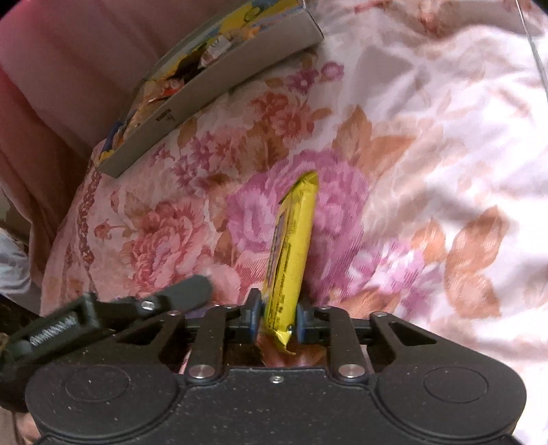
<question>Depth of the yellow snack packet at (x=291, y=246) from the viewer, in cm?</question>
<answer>11.5 centimeters</answer>
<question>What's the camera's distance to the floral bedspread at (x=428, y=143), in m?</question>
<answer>0.145 meters</answer>
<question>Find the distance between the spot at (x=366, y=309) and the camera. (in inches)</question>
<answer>4.9 inches</answer>
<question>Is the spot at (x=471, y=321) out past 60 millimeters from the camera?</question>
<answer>yes</answer>
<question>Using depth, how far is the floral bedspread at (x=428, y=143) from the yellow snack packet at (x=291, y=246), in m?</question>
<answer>0.122 meters</answer>
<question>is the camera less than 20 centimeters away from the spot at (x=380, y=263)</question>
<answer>yes</answer>
